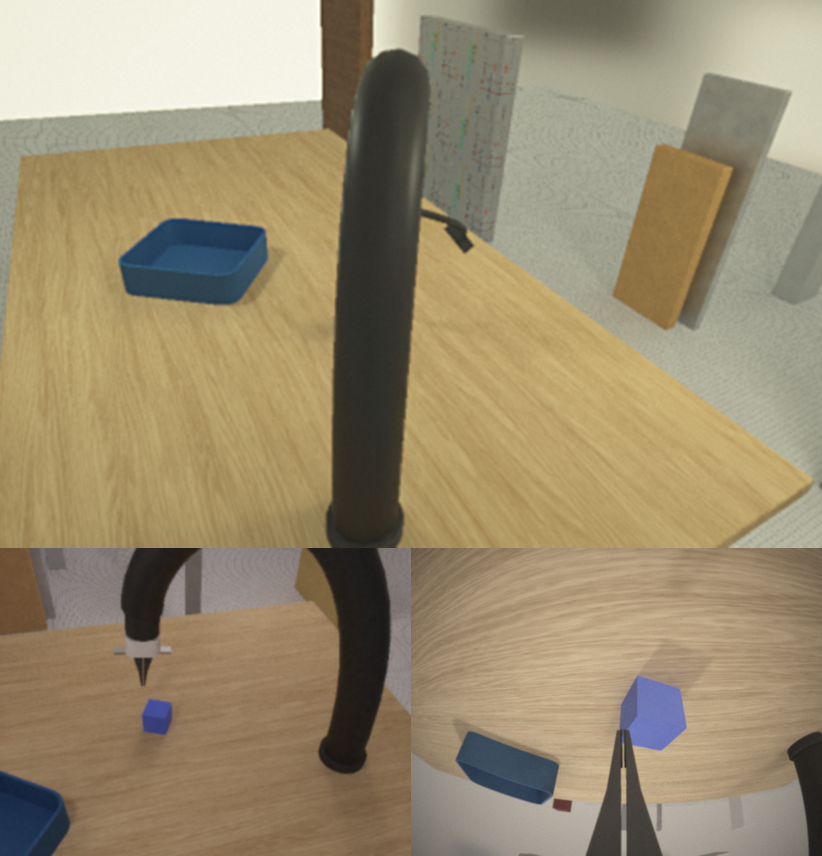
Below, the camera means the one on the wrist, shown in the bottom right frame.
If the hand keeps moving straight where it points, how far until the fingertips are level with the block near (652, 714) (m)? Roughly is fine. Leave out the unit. 0.03
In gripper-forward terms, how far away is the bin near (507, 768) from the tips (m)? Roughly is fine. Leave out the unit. 0.04
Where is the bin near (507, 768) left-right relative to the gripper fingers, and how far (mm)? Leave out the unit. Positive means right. -202
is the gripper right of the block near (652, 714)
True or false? False
